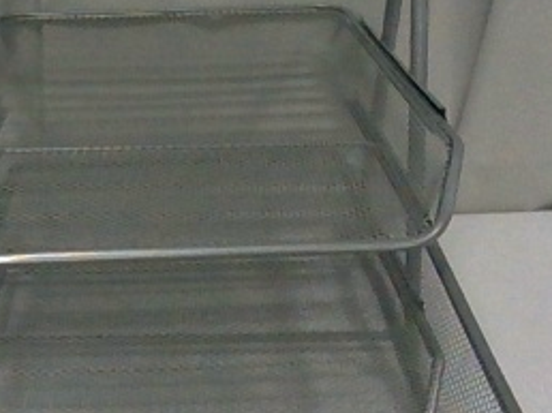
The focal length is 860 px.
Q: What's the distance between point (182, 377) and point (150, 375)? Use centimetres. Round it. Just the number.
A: 2
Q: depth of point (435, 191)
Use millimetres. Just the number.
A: 404
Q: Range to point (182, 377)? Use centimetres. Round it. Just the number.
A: 55
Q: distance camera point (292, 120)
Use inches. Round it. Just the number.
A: 28
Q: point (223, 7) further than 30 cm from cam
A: Yes
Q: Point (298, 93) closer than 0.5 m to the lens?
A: No
